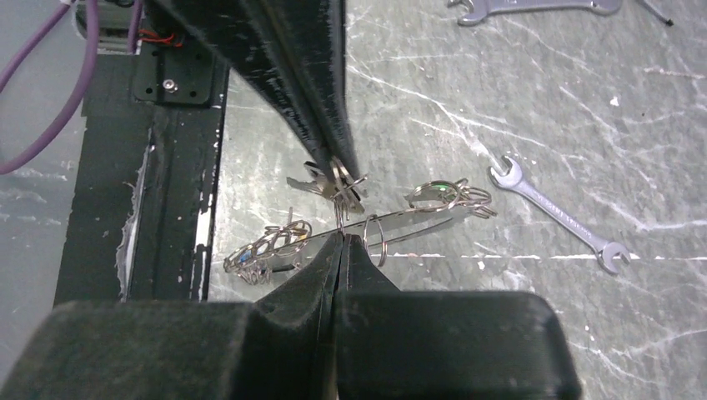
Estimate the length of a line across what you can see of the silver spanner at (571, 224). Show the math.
Real size ≈ 14.2 cm
Edges: (505, 172), (614, 258)
Apparent size = √((614 - 505)² + (258 - 172)²) = 139 px
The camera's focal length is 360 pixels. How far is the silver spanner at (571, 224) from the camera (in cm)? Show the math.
Depth = focal length · real size / apparent size = 360 · 14.2 / 139 = 36.8 cm
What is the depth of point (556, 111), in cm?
40.3
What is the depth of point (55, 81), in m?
0.336
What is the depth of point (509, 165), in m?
0.379
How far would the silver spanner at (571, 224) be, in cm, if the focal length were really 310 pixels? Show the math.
Depth = focal length · real size / apparent size = 310 · 14.2 / 139 = 31.7 cm
